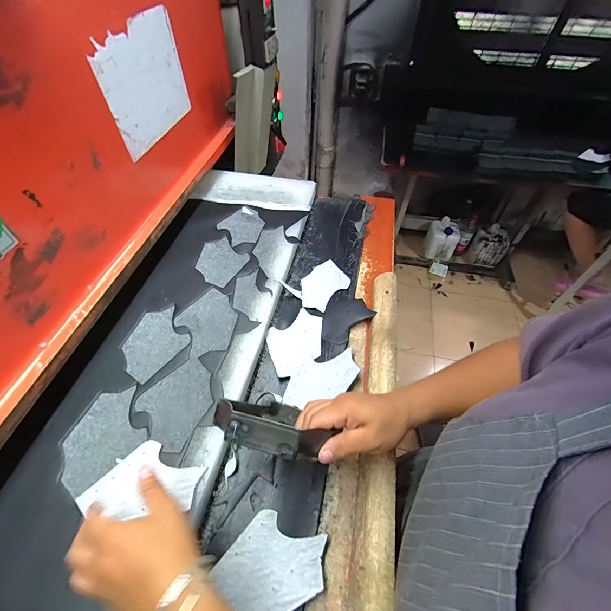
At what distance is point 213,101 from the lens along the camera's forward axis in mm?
767

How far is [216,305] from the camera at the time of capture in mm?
569

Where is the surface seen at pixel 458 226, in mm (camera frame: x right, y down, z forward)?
(947, -491, 1929)

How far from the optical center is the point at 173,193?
64.8 cm

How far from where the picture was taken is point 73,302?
18.35 inches

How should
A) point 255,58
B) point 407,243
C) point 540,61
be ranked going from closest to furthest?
1. point 255,58
2. point 540,61
3. point 407,243

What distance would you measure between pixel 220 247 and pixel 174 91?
1.025 feet

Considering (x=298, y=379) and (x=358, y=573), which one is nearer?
(x=358, y=573)

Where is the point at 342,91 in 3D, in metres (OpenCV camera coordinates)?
(0.204, -1.176, 1.712)

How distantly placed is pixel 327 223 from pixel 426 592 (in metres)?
0.675

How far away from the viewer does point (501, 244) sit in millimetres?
1839

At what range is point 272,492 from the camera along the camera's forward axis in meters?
0.415

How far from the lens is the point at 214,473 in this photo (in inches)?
15.90

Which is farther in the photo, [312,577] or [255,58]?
[255,58]

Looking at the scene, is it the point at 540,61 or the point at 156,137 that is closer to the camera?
the point at 156,137

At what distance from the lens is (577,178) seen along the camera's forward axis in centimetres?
128.0

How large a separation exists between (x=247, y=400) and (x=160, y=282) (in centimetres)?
28.6

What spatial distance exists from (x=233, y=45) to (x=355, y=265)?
2.263ft

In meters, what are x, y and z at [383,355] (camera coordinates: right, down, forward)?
(0.123, 0.079, 0.490)

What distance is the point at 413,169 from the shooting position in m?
1.530

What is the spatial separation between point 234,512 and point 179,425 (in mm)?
135

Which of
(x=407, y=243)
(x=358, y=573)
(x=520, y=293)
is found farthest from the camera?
(x=407, y=243)

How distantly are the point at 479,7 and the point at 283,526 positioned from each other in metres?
1.962
